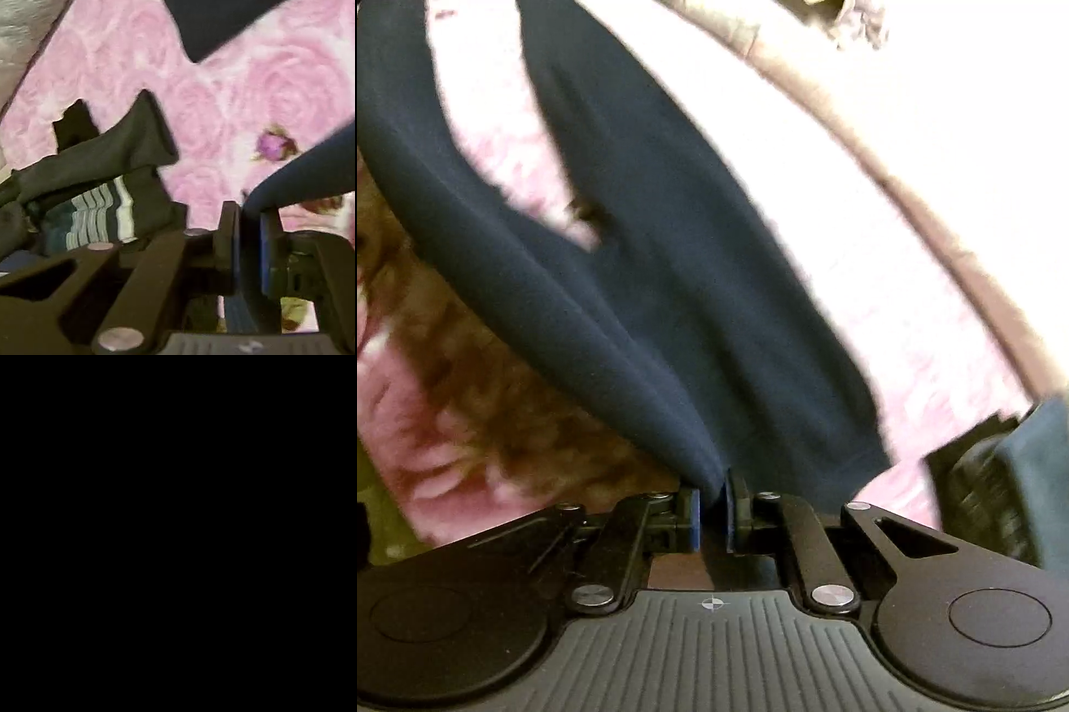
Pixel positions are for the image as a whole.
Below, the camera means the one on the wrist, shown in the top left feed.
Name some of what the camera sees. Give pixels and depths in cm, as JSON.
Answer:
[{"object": "pink rose-patterned bedspread", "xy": [318, 14], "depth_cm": 37.2}]

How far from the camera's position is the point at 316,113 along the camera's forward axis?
387 millimetres

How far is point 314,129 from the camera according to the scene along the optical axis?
15.40 inches

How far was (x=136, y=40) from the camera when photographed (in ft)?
1.847

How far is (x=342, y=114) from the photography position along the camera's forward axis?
36.9 centimetres

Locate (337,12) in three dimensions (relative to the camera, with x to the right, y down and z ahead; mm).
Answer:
(144, -149, 358)

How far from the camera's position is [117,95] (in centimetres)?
59.8

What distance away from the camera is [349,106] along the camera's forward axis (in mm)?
362

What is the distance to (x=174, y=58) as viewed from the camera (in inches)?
20.19

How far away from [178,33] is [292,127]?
19.3cm

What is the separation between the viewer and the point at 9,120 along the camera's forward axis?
84.3 cm

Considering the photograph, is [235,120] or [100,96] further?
[100,96]

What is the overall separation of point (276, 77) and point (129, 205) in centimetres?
25.4

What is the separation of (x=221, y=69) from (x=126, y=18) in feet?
0.628

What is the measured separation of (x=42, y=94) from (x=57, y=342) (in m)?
0.731

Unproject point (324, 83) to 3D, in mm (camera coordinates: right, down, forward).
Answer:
(134, -86, 378)

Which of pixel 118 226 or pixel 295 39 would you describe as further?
pixel 118 226

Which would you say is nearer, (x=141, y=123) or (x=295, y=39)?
(x=295, y=39)
